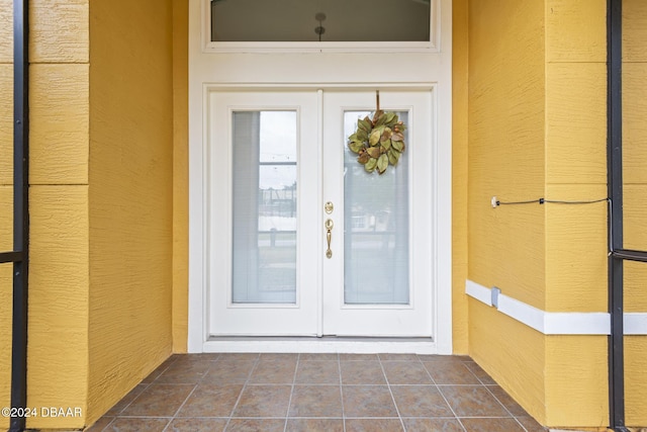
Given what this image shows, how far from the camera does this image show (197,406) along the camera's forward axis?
1.67 meters

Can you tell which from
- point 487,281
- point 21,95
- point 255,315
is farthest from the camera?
point 255,315

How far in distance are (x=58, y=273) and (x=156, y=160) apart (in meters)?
0.84

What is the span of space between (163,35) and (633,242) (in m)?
2.72

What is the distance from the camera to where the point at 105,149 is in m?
1.62

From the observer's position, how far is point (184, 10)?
2.28m

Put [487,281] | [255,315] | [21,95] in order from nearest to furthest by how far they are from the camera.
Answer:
[21,95]
[487,281]
[255,315]

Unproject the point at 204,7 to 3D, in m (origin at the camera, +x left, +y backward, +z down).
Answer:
(0.79, -2.29, -1.39)

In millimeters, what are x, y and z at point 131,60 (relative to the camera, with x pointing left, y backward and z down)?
(1019, -1829, -828)

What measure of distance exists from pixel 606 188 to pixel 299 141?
1677mm

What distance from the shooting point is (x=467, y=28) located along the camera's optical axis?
225 centimetres

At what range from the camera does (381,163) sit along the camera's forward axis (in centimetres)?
230

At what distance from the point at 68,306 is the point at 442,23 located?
8.56 feet

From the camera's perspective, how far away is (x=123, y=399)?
1.74 meters

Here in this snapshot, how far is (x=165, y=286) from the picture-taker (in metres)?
2.19

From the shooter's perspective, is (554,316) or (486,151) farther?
(486,151)

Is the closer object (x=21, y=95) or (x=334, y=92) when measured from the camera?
(x=21, y=95)

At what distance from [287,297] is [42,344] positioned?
1.31 m

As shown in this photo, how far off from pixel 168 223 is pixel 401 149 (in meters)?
1.61

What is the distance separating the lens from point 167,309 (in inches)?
87.3

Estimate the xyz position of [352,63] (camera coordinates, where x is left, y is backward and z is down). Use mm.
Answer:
(-190, -2264, -1005)

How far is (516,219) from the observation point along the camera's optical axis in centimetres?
171

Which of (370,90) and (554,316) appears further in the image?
(370,90)
